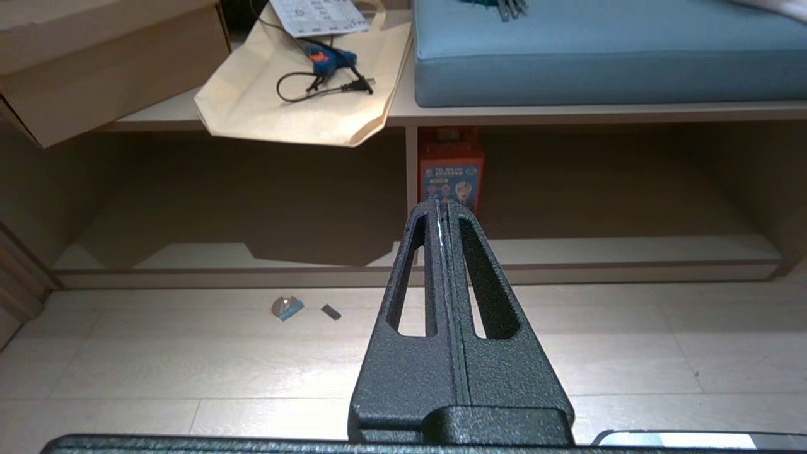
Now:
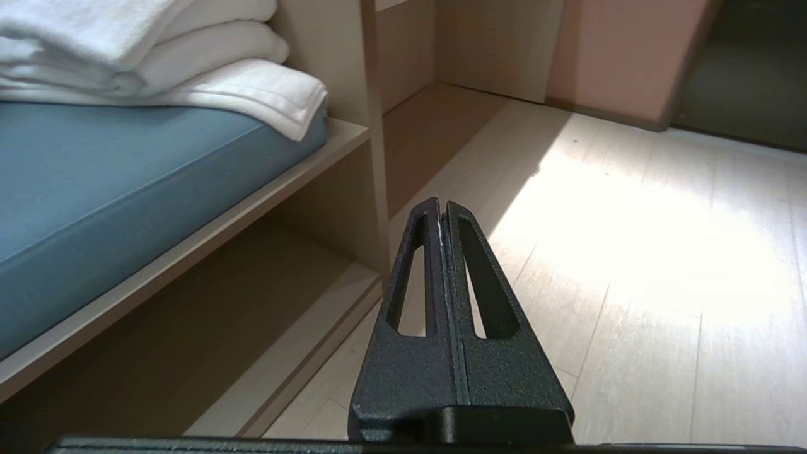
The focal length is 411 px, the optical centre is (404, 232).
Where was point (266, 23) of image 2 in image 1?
out of view
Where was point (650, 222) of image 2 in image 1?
hidden
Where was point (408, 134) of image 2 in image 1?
hidden
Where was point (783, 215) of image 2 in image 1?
out of view
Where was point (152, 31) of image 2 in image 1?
out of view
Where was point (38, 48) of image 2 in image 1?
out of view
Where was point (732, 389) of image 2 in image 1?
out of view
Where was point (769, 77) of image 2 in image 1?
out of view
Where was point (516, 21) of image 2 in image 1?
out of view
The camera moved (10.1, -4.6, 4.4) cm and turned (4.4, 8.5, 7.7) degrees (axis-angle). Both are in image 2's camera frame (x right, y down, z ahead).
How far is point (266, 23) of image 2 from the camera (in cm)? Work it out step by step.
Match in image 1: out of view, so can't triangulate
Depth by eye ≈ 66.8 cm
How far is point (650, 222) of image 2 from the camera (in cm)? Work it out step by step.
Match in image 1: hidden, so can't triangulate
Depth by eye ≈ 114.0 cm
